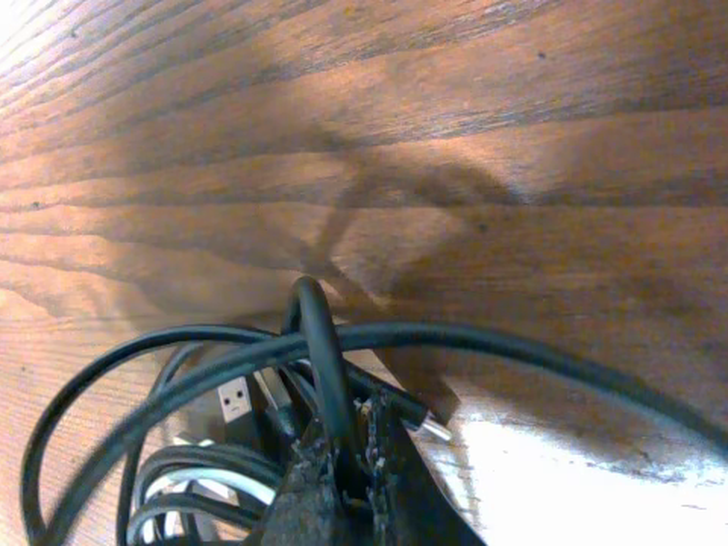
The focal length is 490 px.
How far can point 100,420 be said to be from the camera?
0.671 ft

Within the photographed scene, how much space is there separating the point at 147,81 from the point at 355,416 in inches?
4.88

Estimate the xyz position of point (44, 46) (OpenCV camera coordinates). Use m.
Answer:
(-0.122, -0.086, 0.181)

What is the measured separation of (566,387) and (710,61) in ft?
0.192

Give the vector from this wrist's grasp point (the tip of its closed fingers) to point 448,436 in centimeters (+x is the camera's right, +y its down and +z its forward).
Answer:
(2.3, 0.2, 1.5)

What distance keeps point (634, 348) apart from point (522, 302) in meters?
0.020

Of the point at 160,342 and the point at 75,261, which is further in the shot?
the point at 75,261

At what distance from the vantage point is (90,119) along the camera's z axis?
0.562 feet

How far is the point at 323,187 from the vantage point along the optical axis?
11.8cm

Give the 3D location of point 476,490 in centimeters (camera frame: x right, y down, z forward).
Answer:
(2.5, 4.8, 10.9)

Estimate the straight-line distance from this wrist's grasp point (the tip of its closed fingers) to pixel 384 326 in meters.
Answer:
0.029

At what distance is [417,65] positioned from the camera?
0.329ft

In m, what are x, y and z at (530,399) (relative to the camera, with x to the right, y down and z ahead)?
(0.033, 0.025, 0.099)

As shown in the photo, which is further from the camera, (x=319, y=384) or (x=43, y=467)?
(x=43, y=467)

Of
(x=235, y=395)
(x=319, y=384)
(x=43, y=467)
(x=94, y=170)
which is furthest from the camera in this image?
(x=43, y=467)

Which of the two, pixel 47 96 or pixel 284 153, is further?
pixel 47 96

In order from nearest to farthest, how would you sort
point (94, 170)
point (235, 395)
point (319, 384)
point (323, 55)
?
point (319, 384)
point (323, 55)
point (235, 395)
point (94, 170)

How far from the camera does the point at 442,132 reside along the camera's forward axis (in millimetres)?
100

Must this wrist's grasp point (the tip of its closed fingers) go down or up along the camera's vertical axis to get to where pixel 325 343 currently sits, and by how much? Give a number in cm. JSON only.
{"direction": "up", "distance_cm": 2.1}

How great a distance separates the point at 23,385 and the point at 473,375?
0.250 m

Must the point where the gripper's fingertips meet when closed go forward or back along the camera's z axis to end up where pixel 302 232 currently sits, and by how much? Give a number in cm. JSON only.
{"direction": "forward", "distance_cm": 3.0}

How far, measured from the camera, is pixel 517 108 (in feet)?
0.299

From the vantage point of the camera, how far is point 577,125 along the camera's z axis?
0.086 metres

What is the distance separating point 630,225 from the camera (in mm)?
84

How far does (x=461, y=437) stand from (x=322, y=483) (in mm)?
48

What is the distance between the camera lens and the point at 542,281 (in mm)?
94

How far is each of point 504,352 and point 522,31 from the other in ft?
0.197
